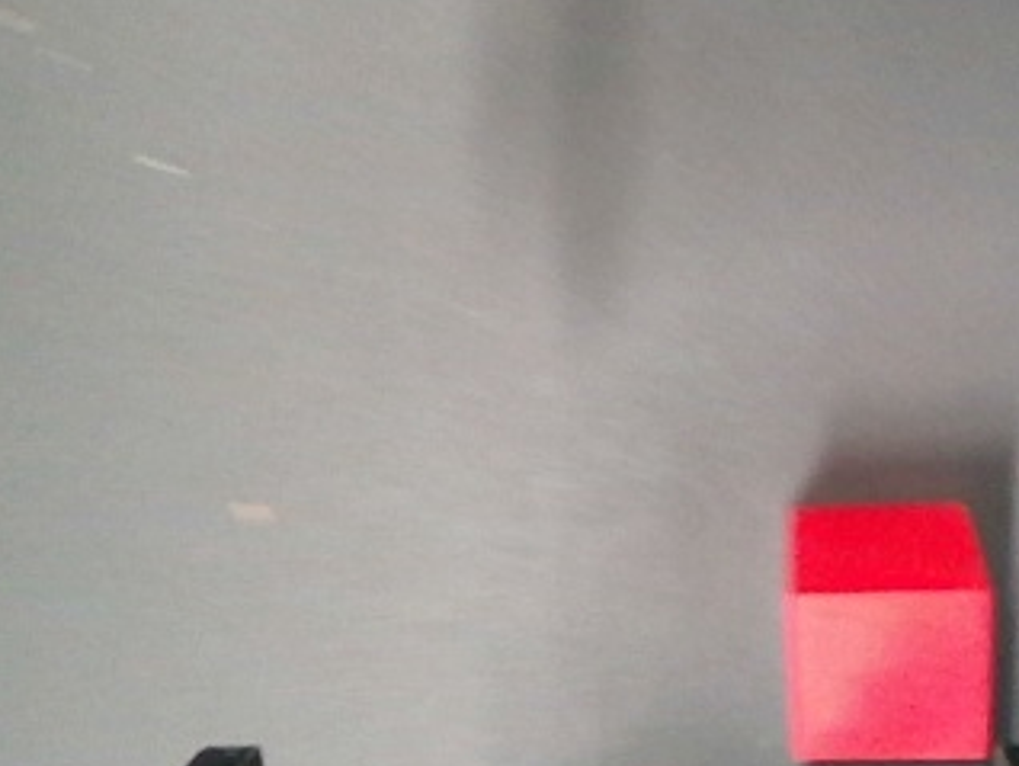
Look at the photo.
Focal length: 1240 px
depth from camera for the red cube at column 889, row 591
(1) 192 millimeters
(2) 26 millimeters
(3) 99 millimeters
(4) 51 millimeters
1
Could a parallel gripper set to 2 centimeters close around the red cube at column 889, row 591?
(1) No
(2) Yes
1
